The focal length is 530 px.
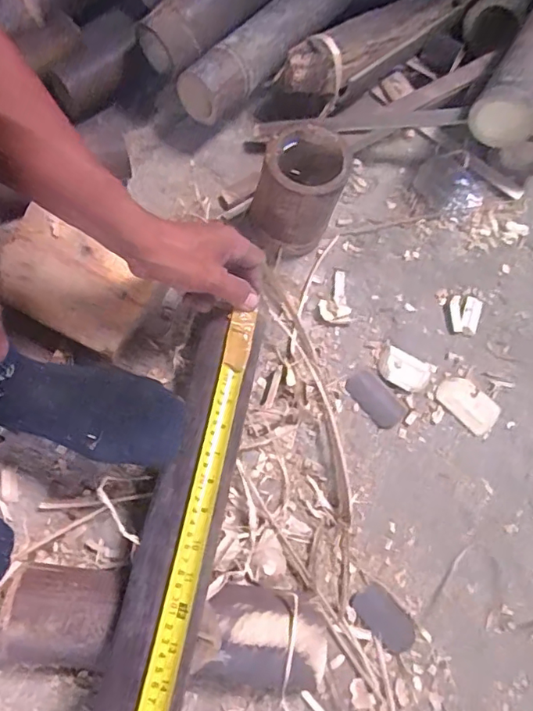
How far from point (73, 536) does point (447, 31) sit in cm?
75.5

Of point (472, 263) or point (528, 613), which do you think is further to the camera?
point (472, 263)

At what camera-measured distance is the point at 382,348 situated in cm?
62.3

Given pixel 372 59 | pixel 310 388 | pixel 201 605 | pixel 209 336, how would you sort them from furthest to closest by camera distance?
pixel 372 59 → pixel 310 388 → pixel 209 336 → pixel 201 605

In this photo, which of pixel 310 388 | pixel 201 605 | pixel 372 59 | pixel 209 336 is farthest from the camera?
pixel 372 59

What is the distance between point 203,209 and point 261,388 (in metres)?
0.214

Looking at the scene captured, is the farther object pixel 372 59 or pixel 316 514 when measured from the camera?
pixel 372 59

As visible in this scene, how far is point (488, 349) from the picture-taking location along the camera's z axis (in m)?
0.653

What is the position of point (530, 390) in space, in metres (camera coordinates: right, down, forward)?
(0.286, 0.040, 0.643)

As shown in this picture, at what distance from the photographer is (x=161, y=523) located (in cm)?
43.5

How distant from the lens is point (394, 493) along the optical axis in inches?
22.72

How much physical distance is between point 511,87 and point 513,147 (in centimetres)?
8.3

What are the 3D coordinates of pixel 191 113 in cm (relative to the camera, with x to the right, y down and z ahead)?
(-9.4, -28.9, 63.7)

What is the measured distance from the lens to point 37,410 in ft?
1.407

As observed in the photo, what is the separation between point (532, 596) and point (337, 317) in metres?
0.341

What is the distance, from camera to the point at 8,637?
1.366 feet

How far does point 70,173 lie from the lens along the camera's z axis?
37.7cm

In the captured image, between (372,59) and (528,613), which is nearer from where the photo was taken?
(528,613)

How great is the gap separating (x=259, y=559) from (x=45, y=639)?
0.670 feet

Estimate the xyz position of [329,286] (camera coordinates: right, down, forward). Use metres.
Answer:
(0.067, -0.079, 0.633)

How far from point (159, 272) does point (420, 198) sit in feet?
1.251

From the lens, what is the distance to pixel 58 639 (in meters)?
0.422

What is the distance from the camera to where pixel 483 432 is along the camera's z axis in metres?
0.616
